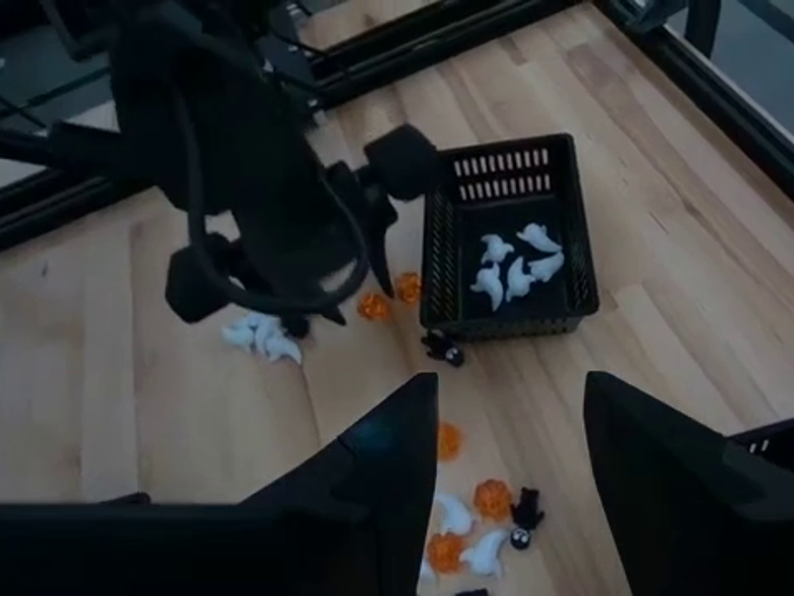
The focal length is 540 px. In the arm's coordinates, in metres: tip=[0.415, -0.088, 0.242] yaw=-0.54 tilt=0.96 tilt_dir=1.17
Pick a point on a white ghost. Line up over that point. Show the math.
White ghost: at (535, 234)
Where the gripper would land: (567, 560)
Gap right in the picture: about 0.000 m
Gap up in the picture: about 0.222 m
Picture right, in the arm's axes = (cos(yaw), sin(yaw)) = (cos(-0.54), sin(-0.54)) = (0.858, -0.514)
Picture up, in the arm's axes = (-sin(yaw), cos(yaw)) = (0.514, 0.858)
Move = gap right * picture right + gap up * picture up = 0.000 * (0.858, -0.514) + 0.222 * (0.514, 0.858) = (0.114, 0.190) m
New position = tip + move = (0.415, -0.088) + (0.114, 0.190) = (0.529, 0.102) m
Distance to move = sqrt(0.114^2 + 0.190^2) = 0.222 m
Lined up before moving (within 0.02 m)? 0.222 >= 0.02, so no
